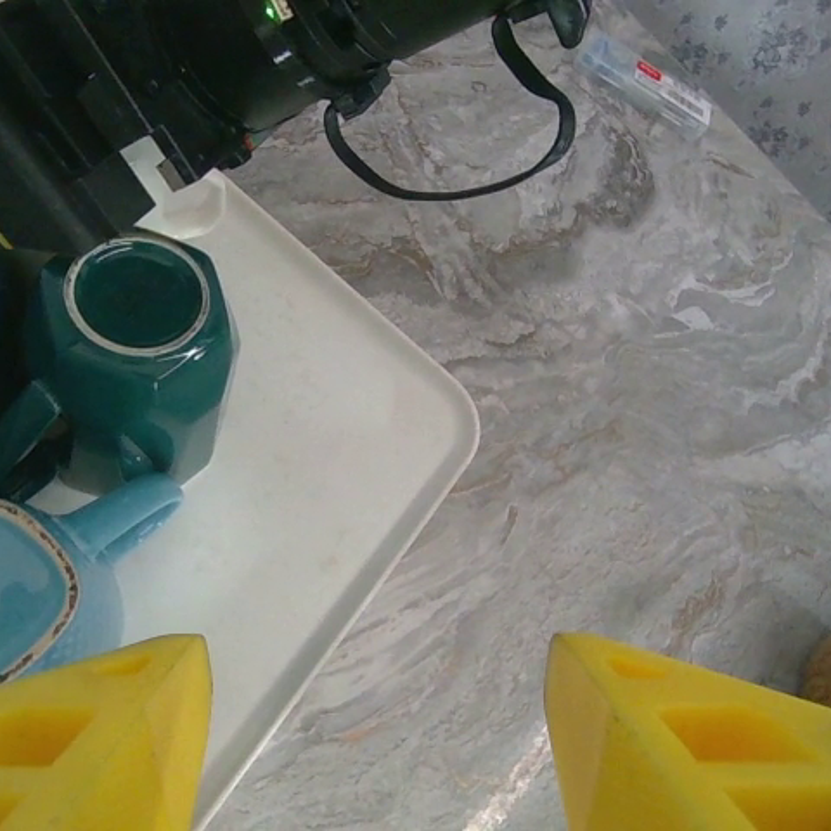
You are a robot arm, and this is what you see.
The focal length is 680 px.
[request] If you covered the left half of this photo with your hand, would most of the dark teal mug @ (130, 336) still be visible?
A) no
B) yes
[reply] A
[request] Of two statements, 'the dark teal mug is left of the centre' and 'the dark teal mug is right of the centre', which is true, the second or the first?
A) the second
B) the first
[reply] B
